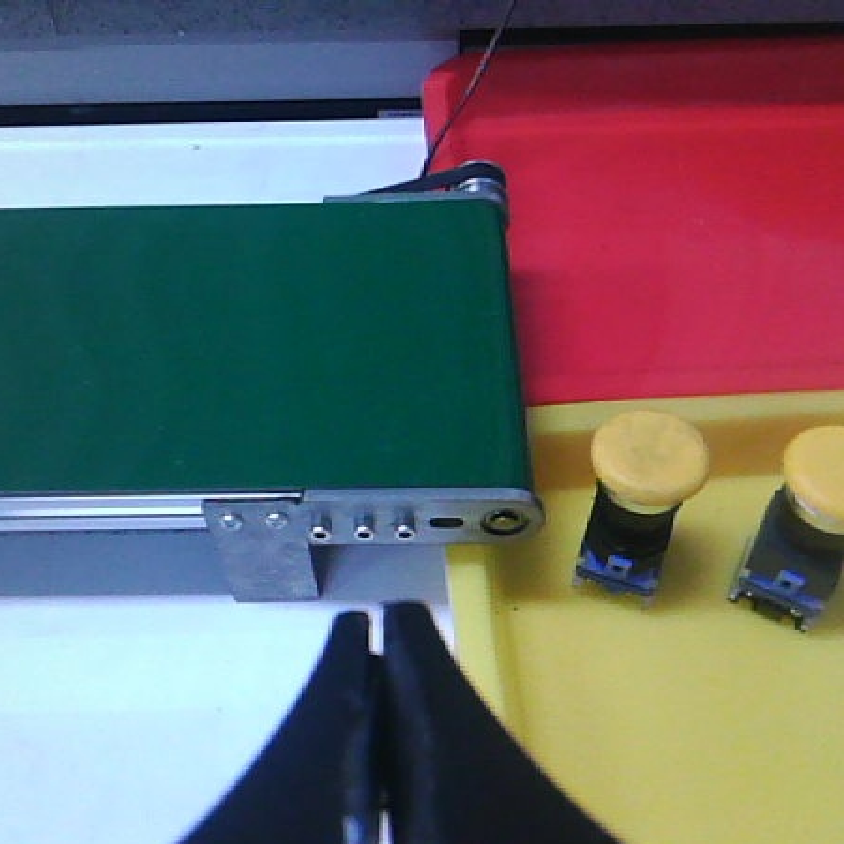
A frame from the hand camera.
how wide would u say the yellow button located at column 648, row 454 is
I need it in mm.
37mm.

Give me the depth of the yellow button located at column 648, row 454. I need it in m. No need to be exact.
0.30m.

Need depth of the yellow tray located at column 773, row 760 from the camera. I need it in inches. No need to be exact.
12in.

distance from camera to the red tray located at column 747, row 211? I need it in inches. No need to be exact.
19in.

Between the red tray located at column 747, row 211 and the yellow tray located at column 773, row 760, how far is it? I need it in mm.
290mm.

